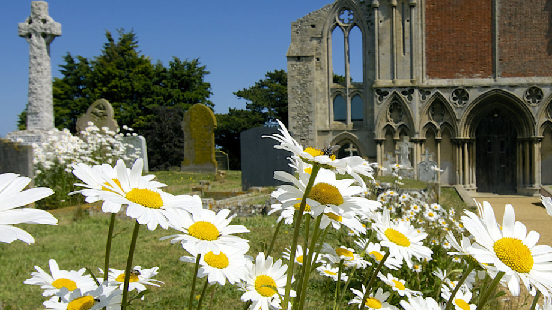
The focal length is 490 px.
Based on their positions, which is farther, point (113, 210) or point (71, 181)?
point (71, 181)

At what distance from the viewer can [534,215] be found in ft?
37.7

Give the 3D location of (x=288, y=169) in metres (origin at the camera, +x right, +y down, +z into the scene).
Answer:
(0.35, 0.32, 11.60)

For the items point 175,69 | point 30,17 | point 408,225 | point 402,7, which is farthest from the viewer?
point 175,69

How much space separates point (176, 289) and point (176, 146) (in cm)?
2579

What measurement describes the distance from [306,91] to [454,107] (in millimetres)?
6207

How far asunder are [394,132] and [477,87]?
3.85 m

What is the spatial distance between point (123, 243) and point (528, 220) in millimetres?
8557

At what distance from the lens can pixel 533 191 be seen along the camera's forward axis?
18220 mm

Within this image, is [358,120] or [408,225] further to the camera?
[358,120]

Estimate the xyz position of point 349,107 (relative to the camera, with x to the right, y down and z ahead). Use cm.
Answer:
(320, -204, 2052)

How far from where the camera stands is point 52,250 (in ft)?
22.4

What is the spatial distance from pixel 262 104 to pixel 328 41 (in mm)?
19074

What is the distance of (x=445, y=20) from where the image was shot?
1910cm

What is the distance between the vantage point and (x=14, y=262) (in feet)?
21.3

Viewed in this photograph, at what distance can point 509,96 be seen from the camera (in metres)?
18.4

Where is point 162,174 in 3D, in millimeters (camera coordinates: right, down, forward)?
(-3821, 648, 18322)

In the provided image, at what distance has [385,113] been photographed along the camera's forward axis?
19350mm

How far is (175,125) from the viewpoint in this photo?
100ft

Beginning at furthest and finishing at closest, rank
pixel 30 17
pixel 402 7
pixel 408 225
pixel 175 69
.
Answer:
pixel 175 69 → pixel 402 7 → pixel 30 17 → pixel 408 225

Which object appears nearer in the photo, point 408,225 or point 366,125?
point 408,225

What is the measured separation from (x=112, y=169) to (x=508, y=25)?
66.6ft

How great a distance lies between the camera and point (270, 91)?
39.8 meters
